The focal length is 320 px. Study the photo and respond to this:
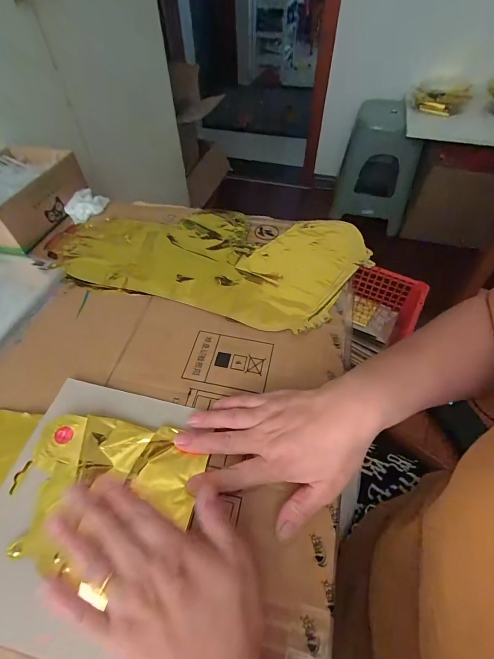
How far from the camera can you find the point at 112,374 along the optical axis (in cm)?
34.6

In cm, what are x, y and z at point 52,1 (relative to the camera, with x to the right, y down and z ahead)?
(-32.6, -55.1, 53.9)

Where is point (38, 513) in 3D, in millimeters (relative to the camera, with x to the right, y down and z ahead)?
(-172, 152, 265)

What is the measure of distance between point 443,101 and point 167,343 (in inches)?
73.52

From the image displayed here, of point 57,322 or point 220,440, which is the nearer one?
point 220,440

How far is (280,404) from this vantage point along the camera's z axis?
0.937 feet

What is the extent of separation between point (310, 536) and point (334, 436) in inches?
3.34

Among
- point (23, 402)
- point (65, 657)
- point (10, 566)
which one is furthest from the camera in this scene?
point (23, 402)

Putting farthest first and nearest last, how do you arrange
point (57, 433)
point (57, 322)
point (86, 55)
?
point (86, 55), point (57, 322), point (57, 433)

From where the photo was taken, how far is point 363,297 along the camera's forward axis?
878mm

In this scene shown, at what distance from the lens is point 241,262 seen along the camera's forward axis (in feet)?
1.458

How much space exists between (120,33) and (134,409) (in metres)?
0.632

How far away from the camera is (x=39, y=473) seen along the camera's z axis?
11.19 inches

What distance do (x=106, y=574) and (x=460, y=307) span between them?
378mm

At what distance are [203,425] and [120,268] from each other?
0.259 meters

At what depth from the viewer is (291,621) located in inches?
9.08

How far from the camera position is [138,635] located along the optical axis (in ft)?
0.607

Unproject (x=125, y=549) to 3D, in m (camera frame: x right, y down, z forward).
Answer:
(-0.081, 0.148, 0.216)

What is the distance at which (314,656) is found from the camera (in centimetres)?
22.3

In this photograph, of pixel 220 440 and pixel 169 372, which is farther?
pixel 169 372

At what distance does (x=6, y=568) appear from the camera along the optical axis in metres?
0.244

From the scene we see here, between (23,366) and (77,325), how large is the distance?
0.229 feet

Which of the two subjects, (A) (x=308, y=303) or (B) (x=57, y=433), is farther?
(A) (x=308, y=303)
